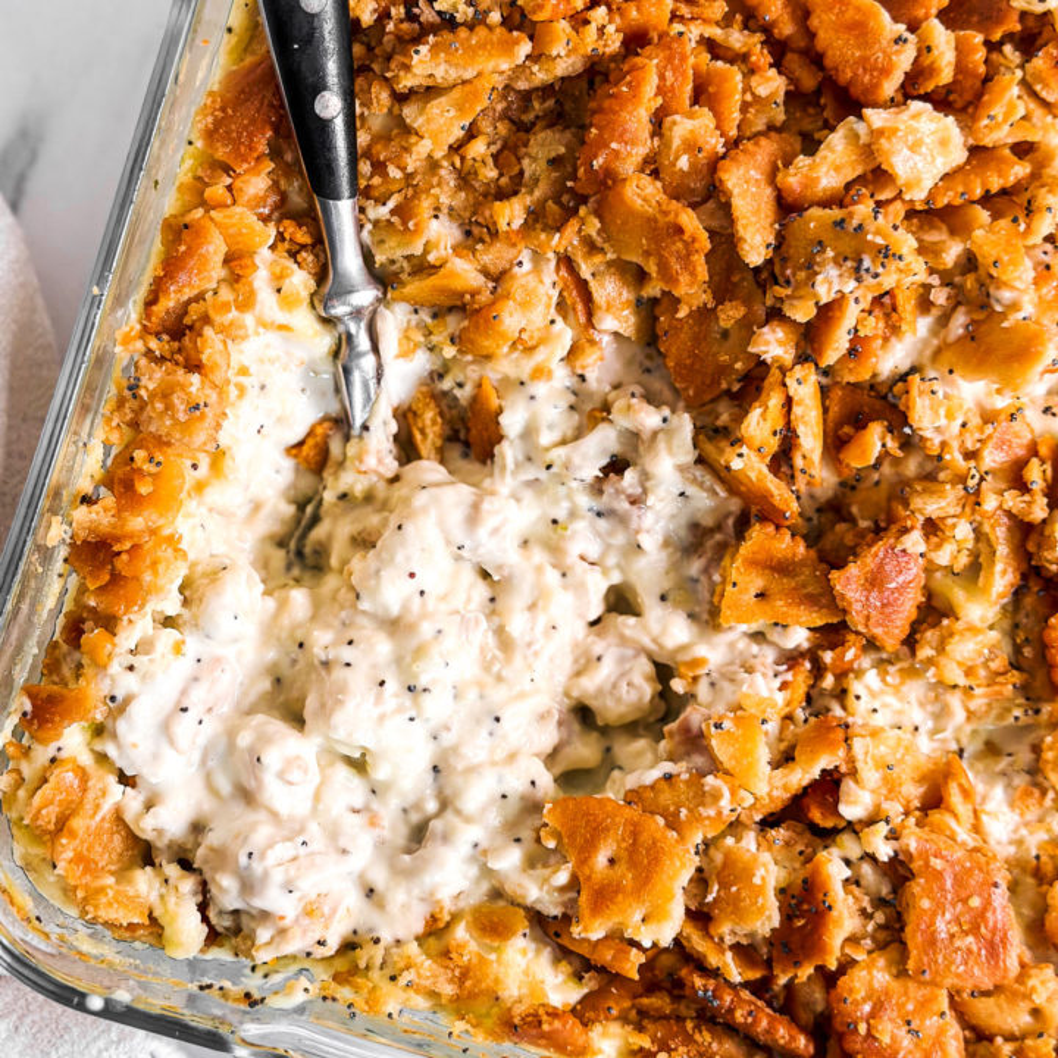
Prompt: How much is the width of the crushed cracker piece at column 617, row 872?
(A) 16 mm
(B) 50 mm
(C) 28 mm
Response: C

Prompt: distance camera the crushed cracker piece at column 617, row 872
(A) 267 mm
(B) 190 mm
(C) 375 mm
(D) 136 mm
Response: C

